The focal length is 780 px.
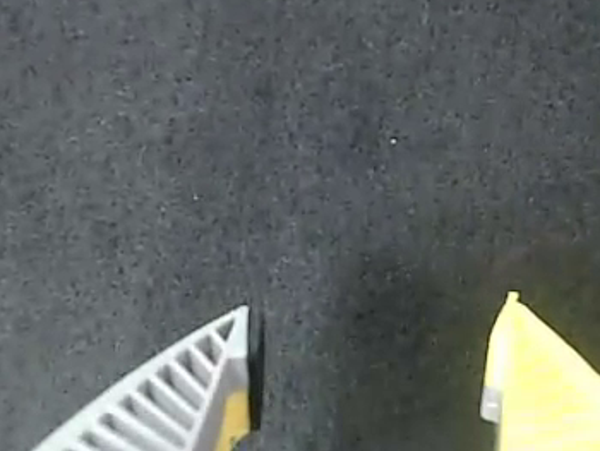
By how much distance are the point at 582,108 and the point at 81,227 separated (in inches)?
3.87

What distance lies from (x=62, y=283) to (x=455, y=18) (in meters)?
0.09

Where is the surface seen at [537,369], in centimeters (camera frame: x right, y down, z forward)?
(3.4, 2.0, 11.2)

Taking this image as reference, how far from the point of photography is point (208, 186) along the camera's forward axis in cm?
15.2

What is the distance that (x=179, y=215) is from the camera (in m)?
0.15

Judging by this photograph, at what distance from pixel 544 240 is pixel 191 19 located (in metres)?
0.08

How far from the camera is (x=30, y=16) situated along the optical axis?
6.22 inches

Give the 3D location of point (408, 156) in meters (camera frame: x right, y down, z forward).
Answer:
(0.021, -0.013, 0.147)

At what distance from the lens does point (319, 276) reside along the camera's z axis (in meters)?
0.15

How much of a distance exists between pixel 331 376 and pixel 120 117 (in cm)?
6.5

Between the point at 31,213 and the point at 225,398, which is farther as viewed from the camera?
the point at 31,213

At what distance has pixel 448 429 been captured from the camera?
14.4 cm

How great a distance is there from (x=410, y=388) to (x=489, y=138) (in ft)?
0.16

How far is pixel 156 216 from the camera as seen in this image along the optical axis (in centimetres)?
15.3

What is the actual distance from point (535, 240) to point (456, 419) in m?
0.04

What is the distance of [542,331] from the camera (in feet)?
0.39

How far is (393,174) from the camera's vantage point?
14.7 centimetres

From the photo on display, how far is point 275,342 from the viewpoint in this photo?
14.8 cm

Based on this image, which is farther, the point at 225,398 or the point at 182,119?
the point at 182,119

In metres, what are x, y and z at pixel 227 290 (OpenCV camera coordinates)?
(-0.014, 0.013, 0.150)

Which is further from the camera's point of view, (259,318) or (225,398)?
(259,318)
